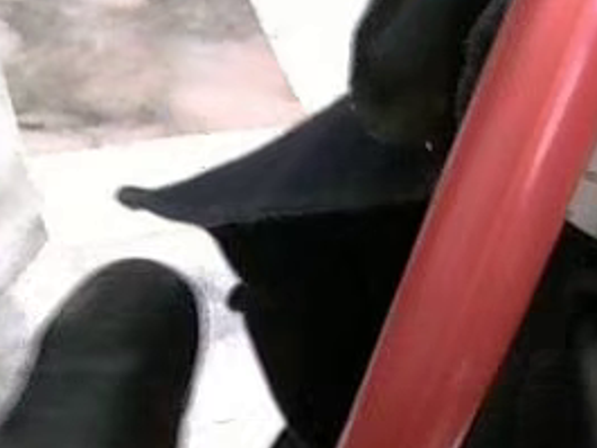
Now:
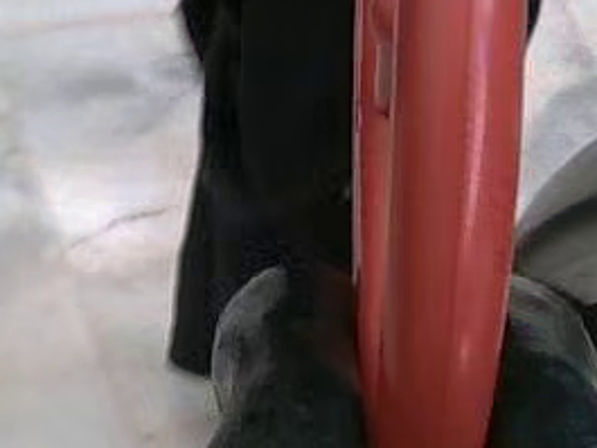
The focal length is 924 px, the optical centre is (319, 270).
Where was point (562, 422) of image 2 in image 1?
on the gripper
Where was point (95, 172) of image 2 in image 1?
hidden
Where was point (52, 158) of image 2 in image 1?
hidden
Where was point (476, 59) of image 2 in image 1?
moved
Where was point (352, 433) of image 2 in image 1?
on the gripper
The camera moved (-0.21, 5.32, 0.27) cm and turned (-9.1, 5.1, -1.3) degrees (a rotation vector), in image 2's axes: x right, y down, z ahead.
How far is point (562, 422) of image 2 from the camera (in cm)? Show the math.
Match in image 1: it moves with the camera, so can't triangulate
Estimated depth: about 6.3 cm
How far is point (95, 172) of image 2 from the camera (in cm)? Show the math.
Match in image 1: hidden, so can't triangulate
Estimated depth: about 89.5 cm
